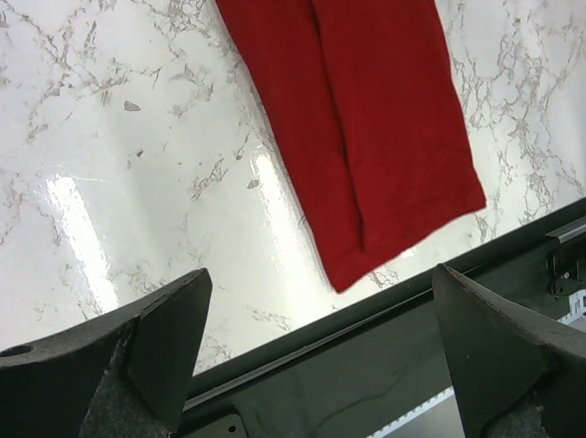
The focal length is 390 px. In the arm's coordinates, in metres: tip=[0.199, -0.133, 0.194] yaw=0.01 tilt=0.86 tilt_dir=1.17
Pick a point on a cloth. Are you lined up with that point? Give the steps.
Cloth: pixel (348, 63)
Spot straight below the gripper: (227, 226)
Error right in the image ≈ 0.099 m
Error up in the image ≈ 0.134 m
Image right, in the arm's axes = (cos(yaw), sin(yaw)) = (cos(0.01), sin(0.01)) = (1.000, 0.010)
Image up, in the arm's axes = (-sin(yaw), cos(yaw)) = (-0.010, 1.000)
Move = error right × image right + error up × image up = 0.099 × (1.000, 0.010) + 0.134 × (-0.010, 1.000) = (0.098, 0.135) m
Target = tip + move = (0.199, -0.133) + (0.098, 0.135) = (0.297, 0.002) m
Length of the move = √(0.098² + 0.135²) = 0.167 m
Lined up (within 0.02 m)? 0.167 ≥ 0.02, so no
